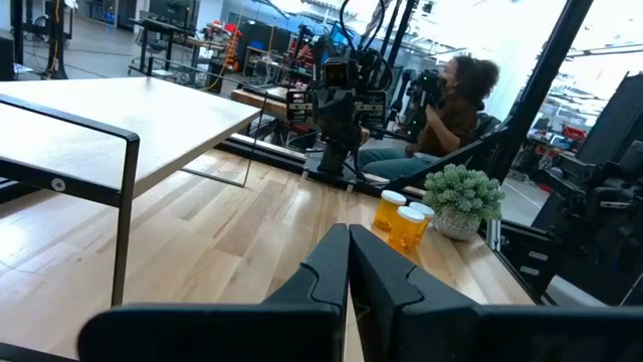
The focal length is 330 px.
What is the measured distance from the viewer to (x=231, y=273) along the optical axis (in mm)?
385

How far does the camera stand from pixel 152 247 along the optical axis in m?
0.39

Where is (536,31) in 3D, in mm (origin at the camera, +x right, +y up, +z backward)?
(2674, 1911, -4047)

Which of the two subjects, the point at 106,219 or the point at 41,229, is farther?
the point at 106,219

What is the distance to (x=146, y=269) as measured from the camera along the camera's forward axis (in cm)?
34.9

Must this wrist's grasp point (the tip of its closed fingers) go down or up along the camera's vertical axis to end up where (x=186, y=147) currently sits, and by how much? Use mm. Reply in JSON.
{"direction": "up", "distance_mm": 51}

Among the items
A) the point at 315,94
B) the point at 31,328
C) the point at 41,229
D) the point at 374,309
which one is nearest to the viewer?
the point at 374,309

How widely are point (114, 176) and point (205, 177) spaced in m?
0.41

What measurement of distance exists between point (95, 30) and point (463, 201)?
590.5 cm

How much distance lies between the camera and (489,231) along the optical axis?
0.72m

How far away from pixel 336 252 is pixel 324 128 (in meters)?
0.66

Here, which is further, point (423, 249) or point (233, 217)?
point (423, 249)

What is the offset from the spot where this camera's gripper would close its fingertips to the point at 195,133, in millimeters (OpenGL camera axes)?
(-142, 71, -225)

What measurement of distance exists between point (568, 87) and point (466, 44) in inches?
55.84

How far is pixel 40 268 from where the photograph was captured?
1.015 ft

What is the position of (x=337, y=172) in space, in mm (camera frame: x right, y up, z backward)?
(32, 26, -767)

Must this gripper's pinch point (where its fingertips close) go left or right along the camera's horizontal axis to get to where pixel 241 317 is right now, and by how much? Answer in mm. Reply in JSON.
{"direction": "left", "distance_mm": 19}

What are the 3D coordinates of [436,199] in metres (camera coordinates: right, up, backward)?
(0.225, -0.032, -0.646)

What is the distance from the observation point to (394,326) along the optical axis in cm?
6.1

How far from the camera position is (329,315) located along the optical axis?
3.5cm

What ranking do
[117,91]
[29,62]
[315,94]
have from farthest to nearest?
[29,62], [315,94], [117,91]

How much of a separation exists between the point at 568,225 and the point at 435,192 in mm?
394

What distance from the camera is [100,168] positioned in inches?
8.19

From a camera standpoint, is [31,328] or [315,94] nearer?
[31,328]

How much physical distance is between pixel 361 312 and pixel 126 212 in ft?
0.57

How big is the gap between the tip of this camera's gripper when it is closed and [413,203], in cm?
51.7

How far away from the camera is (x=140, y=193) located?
21.4 cm
